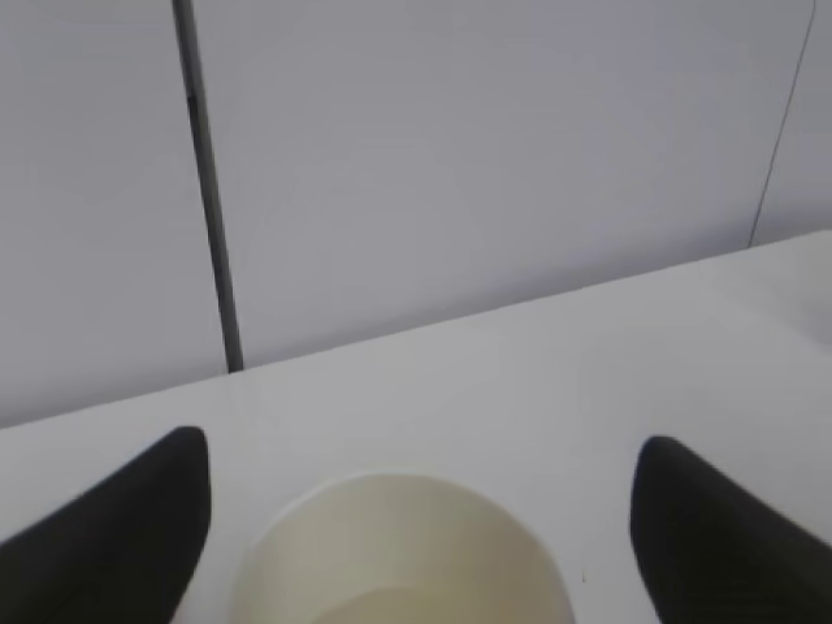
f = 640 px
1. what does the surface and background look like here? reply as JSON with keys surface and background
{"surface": "plain white", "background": "light grey panels with a dark vertical strip"}
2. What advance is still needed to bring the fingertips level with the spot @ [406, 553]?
3.3 cm
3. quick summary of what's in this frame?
A rounded cream-coloured object, cut off by the bottom edge, sits between two blurry dark gripper fingers, with a plain white surface and light grey panels behind it.
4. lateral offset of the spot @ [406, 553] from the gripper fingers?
left by 0.5 cm
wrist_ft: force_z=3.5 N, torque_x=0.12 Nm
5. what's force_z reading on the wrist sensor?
3.5 N
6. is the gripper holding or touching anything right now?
It doesn't look like it's gripping anything; there are visible gaps between the dark fingers and the rounded cream object between them.
